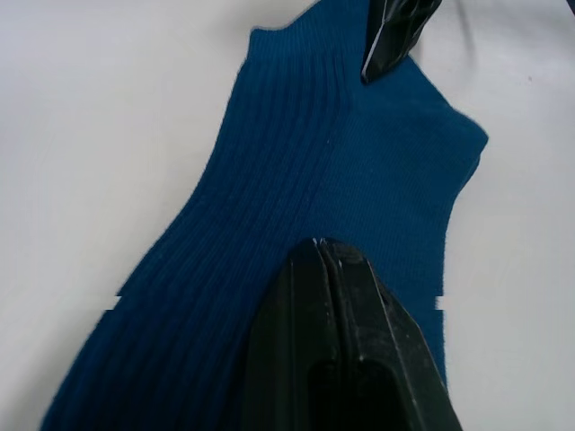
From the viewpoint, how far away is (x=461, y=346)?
3.80 inches

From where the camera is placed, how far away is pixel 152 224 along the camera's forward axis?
105mm

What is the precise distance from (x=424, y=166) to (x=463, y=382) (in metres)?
0.07

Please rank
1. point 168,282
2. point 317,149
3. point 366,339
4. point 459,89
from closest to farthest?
point 366,339
point 168,282
point 317,149
point 459,89

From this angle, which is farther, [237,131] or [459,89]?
[459,89]

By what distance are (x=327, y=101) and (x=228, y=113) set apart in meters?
0.04

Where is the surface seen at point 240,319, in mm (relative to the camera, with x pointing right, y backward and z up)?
(-11, -81, -24)

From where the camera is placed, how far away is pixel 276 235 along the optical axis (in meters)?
0.10

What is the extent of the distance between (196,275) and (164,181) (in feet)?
0.14

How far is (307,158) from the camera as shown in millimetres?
113

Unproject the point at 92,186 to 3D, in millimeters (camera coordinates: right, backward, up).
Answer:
(-65, -118, 9)

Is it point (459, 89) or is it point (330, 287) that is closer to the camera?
point (330, 287)

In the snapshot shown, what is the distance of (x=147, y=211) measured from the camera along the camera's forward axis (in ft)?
0.36

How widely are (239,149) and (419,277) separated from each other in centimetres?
6.8

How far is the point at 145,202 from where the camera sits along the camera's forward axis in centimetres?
11.2

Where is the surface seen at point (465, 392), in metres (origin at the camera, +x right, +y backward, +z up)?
(0.046, -0.090, -0.046)

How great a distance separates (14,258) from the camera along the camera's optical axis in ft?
0.33

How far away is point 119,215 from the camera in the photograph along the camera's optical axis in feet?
0.36

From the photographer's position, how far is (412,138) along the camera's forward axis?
0.13 m

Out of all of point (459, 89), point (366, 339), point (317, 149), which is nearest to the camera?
point (366, 339)

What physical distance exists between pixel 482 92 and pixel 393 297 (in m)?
0.17

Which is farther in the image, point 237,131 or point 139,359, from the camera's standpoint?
point 237,131

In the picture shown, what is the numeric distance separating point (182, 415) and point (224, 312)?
2.2cm
